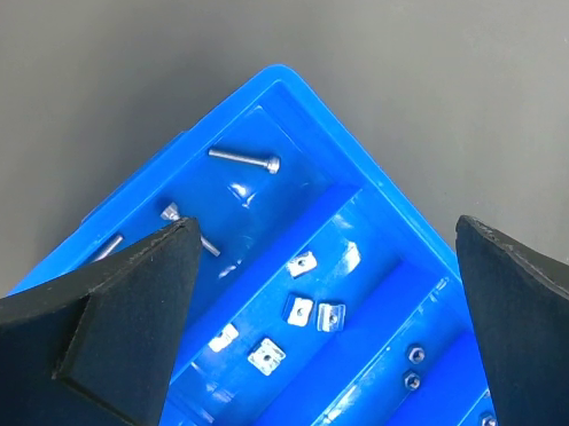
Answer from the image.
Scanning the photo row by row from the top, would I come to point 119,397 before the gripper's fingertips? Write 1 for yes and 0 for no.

0

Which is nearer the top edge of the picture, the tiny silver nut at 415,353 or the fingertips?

the fingertips

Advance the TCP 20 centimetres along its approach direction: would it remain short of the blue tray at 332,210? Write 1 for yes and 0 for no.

0

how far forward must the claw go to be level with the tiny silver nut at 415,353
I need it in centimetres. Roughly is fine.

4

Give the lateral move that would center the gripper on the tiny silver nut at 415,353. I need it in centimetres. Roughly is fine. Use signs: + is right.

7

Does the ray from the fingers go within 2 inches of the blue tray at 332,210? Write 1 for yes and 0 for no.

0

